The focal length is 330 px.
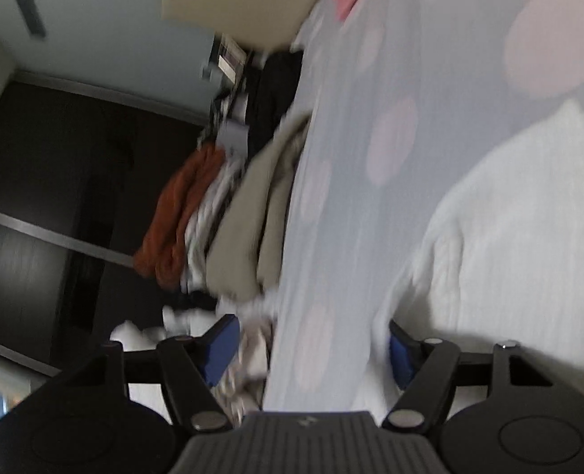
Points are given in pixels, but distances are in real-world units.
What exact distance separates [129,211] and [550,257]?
194.1 cm

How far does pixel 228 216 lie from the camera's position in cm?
60.0

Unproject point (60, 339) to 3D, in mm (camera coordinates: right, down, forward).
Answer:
(-1326, 577, 1493)

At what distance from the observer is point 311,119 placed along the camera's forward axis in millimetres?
495

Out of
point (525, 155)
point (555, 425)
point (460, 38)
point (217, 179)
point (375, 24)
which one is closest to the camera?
point (555, 425)

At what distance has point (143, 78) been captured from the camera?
64.08 inches

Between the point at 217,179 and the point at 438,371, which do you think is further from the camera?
the point at 217,179

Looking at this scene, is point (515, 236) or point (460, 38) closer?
point (515, 236)

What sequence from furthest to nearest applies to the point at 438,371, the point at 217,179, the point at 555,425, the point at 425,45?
the point at 217,179 > the point at 425,45 > the point at 438,371 > the point at 555,425

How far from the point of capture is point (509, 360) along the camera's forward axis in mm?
71

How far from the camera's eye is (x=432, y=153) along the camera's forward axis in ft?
0.615

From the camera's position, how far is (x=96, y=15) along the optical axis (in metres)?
1.107

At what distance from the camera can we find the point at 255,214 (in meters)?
0.495

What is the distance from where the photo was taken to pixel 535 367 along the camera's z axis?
6.6 centimetres

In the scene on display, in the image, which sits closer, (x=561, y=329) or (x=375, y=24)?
(x=561, y=329)

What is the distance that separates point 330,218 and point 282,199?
17.9 centimetres

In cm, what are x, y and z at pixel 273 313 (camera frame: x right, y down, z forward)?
(-2.4, 9.8, 41.8)

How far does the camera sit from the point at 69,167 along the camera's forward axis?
1629mm

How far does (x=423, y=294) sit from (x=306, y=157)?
37.0 cm

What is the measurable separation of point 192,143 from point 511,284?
6.651ft

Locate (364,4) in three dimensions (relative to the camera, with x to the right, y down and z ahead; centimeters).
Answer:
(11.0, -36.8, 42.2)

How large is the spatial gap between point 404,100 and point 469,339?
20.2 centimetres
